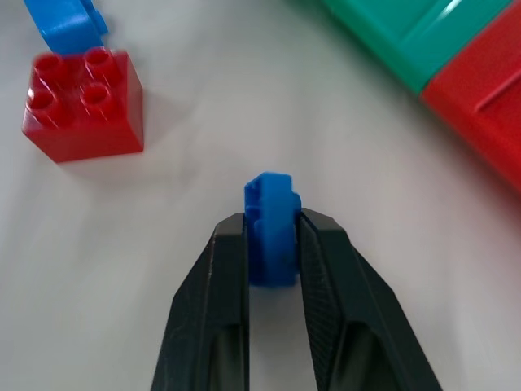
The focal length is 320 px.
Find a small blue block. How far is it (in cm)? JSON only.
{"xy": [269, 225], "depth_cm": 8.8}
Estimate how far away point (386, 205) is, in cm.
10.9
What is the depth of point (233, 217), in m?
0.093
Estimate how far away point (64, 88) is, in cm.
11.1
